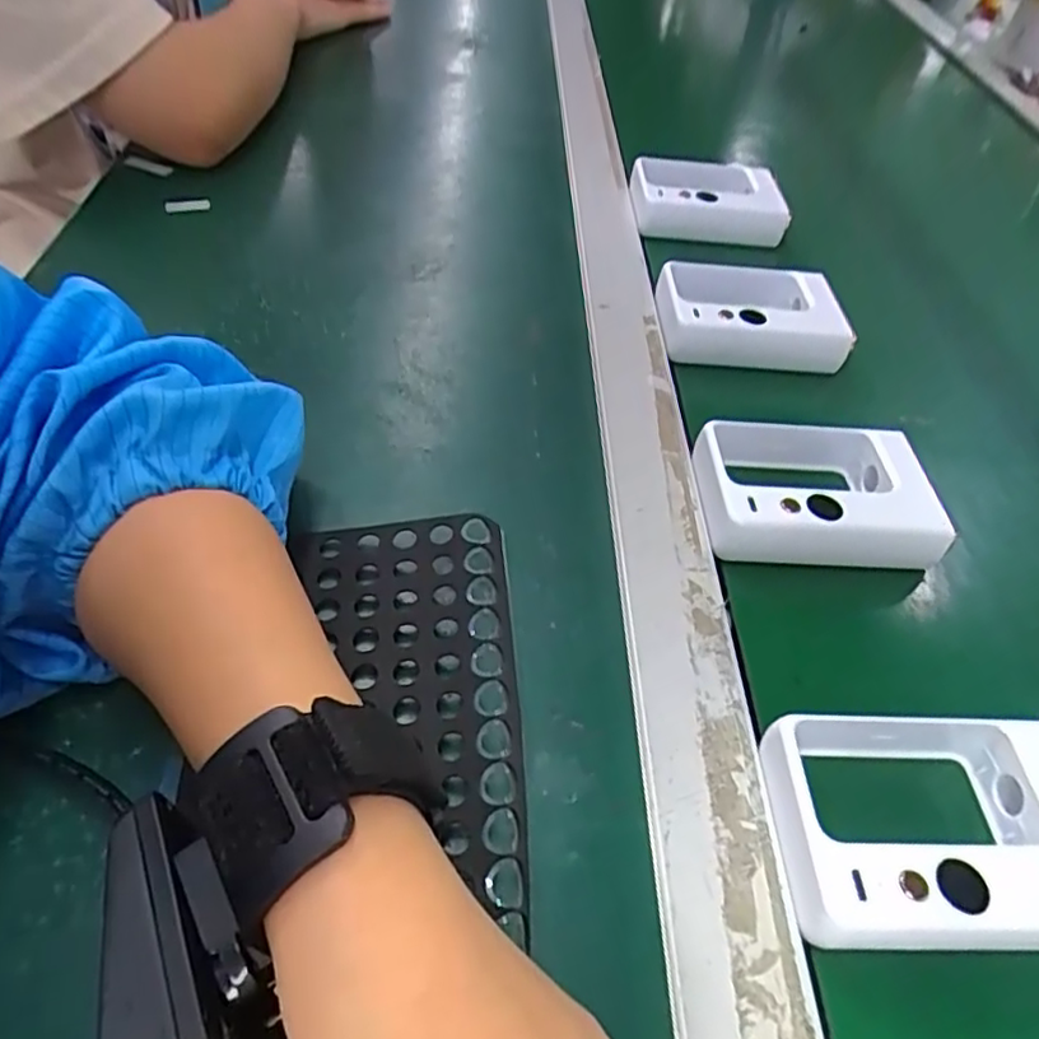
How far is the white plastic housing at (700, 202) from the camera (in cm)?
49.1
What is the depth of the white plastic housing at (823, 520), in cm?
31.6
